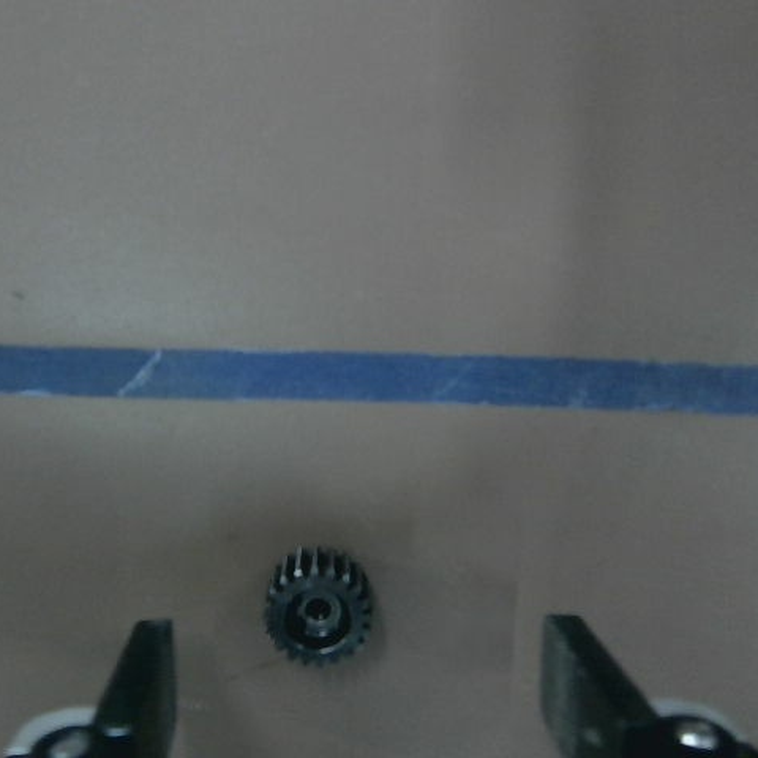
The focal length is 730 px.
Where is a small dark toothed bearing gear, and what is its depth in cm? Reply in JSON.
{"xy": [319, 592], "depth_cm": 14.9}
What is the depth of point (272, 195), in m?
0.140
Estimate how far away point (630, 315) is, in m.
0.141
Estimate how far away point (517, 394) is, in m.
0.145
